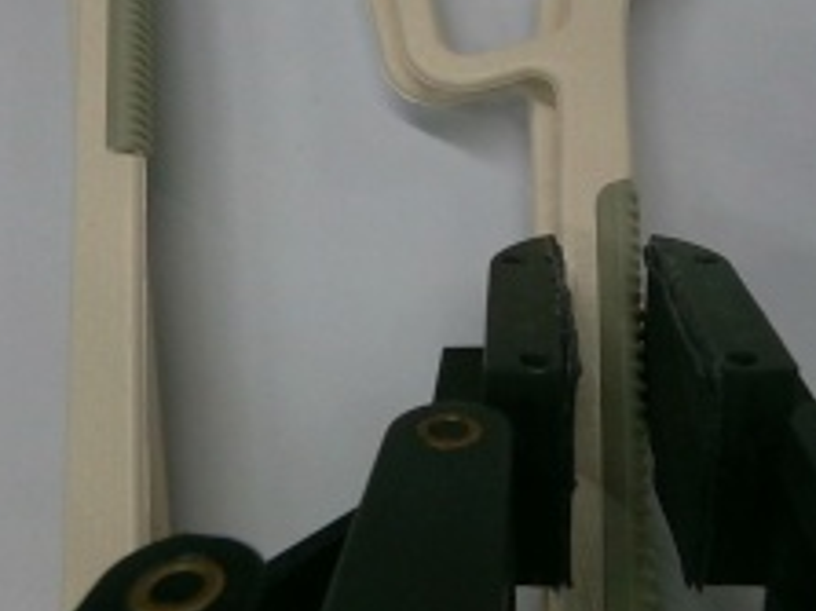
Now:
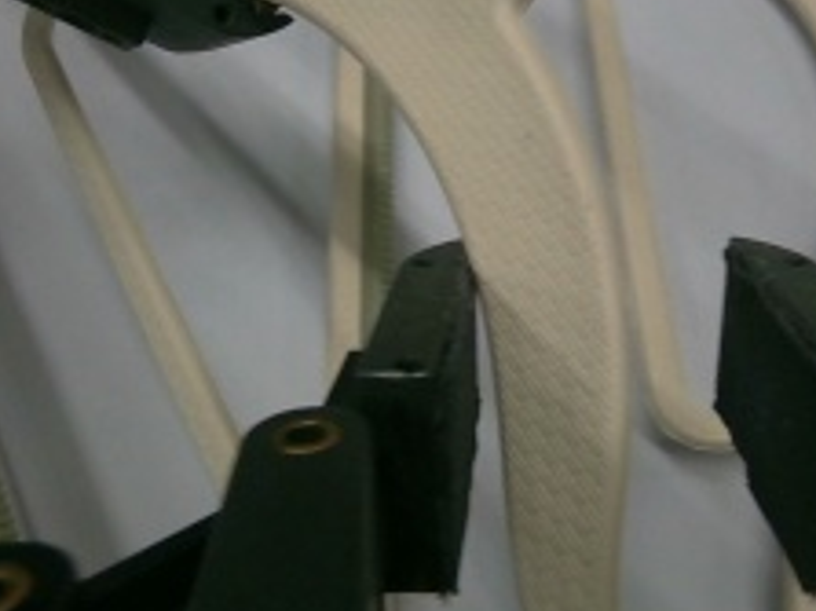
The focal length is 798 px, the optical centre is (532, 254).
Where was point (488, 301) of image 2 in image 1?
moved
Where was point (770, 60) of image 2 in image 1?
out of view
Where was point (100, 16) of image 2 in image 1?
moved
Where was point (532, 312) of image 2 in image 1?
moved
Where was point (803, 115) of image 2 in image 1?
out of view
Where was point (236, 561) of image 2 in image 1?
on the gripper
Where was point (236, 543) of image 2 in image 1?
on the gripper
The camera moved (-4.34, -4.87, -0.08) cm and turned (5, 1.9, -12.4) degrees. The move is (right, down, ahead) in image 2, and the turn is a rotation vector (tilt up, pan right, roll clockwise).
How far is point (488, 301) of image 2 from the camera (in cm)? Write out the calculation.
Same point in image 1: it moved, so can't triangulate
Estimated depth ≈ 9.5 cm
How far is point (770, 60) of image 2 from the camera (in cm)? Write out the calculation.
Same point in image 1: out of view, so can't triangulate
Estimated depth ≈ 18.2 cm
